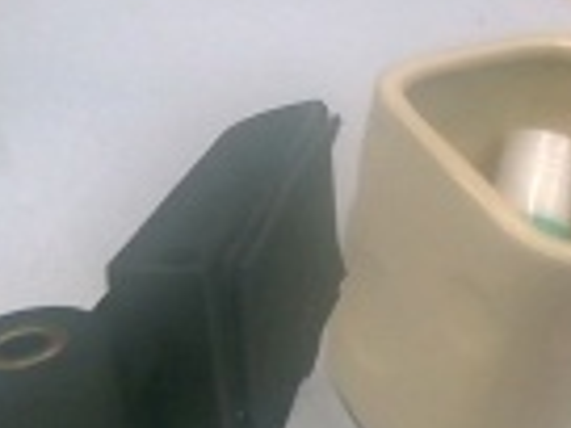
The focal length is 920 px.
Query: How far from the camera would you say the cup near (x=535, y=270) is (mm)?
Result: ~187 millimetres
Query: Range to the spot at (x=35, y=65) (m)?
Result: ~0.405 metres
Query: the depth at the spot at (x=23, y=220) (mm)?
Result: ~335 millimetres
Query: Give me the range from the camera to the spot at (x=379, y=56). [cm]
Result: ~44.3 centimetres
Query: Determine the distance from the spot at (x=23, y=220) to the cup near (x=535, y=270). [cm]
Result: ~20.1 centimetres
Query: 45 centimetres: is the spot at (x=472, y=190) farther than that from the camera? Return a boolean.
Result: false
